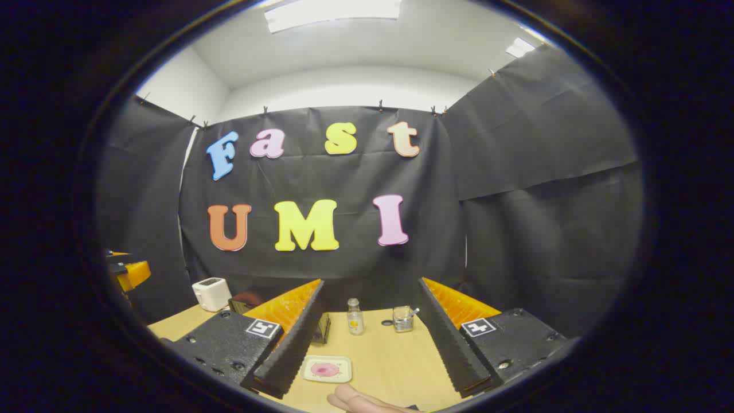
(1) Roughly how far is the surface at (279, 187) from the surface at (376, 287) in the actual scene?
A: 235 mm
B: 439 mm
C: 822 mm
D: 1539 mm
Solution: C
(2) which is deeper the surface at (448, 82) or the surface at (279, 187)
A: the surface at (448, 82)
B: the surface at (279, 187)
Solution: A
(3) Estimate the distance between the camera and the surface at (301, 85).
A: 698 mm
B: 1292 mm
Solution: B
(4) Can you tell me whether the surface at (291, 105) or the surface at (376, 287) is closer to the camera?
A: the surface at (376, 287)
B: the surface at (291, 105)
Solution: A
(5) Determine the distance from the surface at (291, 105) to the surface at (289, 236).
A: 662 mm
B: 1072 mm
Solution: B
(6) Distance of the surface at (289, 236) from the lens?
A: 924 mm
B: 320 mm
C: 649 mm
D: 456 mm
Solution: A
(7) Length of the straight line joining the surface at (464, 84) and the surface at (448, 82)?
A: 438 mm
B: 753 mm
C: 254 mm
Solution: C
